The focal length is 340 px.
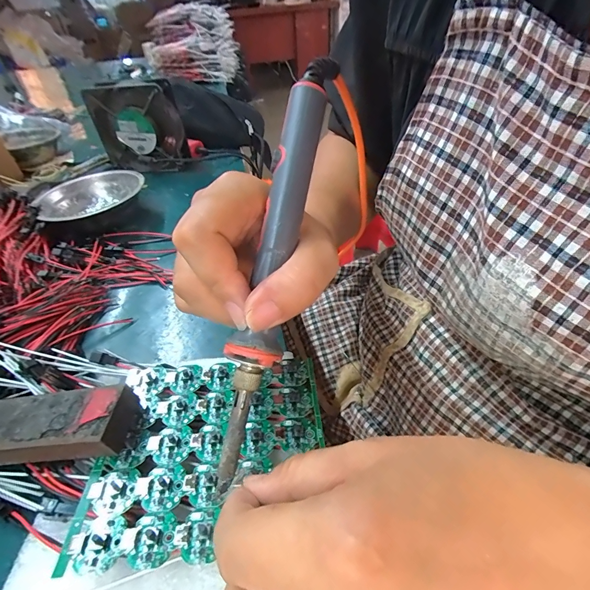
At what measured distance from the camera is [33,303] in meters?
0.293

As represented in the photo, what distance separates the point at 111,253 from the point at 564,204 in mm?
380

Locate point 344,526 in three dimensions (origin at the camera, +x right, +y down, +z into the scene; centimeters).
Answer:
(1.3, 6.2, 9.2)

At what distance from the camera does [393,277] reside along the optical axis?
34.2 cm

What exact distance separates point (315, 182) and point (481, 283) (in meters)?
0.246

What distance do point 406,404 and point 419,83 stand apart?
226 millimetres

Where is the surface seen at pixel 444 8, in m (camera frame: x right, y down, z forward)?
(0.082, -0.157, 0.189)

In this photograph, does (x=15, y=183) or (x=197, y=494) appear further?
(x=15, y=183)

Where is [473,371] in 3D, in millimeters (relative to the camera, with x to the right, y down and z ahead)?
(121, 52, 234)

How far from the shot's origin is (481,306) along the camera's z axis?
0.179 metres

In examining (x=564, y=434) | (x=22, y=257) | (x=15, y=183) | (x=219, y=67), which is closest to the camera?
(x=564, y=434)

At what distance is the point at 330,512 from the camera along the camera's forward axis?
97 mm

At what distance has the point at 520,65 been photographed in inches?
5.91

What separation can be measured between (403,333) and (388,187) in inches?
4.66

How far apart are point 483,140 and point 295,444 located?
186 mm

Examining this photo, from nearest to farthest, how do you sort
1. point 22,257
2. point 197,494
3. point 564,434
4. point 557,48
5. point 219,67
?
point 557,48
point 197,494
point 564,434
point 22,257
point 219,67

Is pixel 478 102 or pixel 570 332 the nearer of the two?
pixel 570 332

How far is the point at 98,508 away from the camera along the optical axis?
16.2 cm

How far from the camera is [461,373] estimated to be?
238 mm

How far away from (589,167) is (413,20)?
135 millimetres

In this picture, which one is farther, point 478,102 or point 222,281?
point 478,102

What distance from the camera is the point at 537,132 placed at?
0.149m

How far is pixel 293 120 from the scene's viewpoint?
0.542 feet
